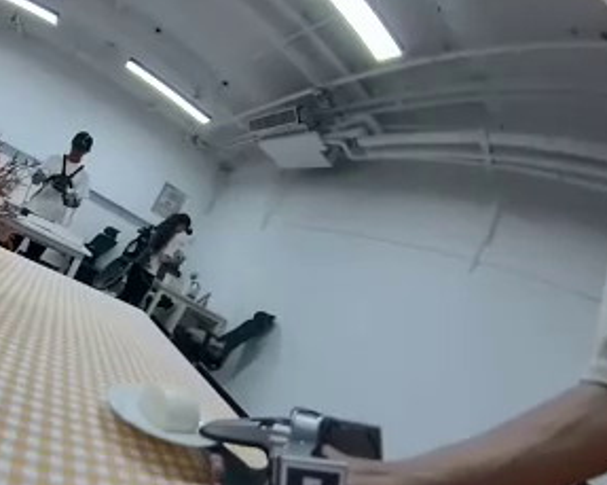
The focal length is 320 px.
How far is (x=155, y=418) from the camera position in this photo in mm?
294

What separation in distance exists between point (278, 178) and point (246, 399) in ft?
10.100

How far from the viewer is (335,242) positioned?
11.413ft

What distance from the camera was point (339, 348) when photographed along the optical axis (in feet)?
9.010

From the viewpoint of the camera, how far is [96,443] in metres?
0.209

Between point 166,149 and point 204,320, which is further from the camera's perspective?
point 166,149

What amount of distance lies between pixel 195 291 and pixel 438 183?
118.30 inches

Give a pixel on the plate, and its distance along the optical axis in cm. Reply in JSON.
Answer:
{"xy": [130, 409], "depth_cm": 28.7}

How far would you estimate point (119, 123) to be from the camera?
4469 millimetres

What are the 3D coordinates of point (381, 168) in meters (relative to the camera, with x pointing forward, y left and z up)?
(3.678, -0.832, 0.783)

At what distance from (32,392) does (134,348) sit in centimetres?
37.1

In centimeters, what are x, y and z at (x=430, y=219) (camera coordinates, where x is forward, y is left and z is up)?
(299.6, -109.9, 22.5)

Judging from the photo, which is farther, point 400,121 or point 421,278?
point 400,121

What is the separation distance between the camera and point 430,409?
209.2 cm

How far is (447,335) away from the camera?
2351 millimetres

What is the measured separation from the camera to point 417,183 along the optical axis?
329.4cm

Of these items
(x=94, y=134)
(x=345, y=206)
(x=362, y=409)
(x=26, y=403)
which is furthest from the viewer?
(x=94, y=134)

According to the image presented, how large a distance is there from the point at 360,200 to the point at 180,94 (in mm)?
2411
